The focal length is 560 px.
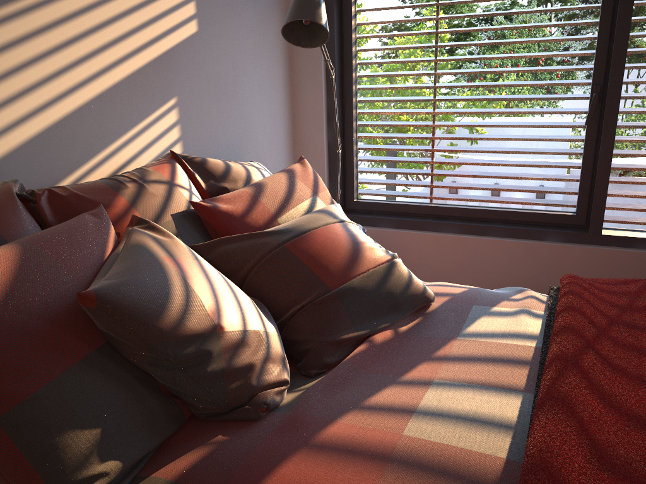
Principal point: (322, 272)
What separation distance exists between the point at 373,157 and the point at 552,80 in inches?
41.8

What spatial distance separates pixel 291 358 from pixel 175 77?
1360 millimetres

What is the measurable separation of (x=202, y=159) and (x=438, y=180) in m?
1.57

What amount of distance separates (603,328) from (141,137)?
69.8 inches

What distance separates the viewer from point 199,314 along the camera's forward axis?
132cm

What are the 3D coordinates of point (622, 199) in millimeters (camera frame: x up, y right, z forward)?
(381, 1558, 2902)

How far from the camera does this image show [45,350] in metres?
1.11

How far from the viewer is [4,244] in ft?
4.55

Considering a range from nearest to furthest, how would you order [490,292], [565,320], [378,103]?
[565,320], [490,292], [378,103]

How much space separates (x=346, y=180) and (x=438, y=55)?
90 cm

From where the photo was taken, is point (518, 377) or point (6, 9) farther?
point (6, 9)

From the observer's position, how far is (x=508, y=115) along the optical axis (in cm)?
301

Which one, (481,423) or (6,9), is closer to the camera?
(481,423)

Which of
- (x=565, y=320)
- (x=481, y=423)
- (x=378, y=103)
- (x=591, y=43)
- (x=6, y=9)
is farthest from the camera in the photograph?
(x=378, y=103)

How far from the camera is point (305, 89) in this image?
326cm

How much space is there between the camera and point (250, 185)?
2111mm

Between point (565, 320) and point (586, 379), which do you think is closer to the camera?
point (586, 379)

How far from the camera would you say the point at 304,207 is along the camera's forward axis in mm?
2146

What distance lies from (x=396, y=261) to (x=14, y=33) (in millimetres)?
1364

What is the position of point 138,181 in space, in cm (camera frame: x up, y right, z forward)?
(30, -61, 184)

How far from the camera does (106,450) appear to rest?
113 centimetres

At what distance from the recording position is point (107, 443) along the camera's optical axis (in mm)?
1131

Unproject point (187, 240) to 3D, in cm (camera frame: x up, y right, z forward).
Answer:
(11, -44, 183)
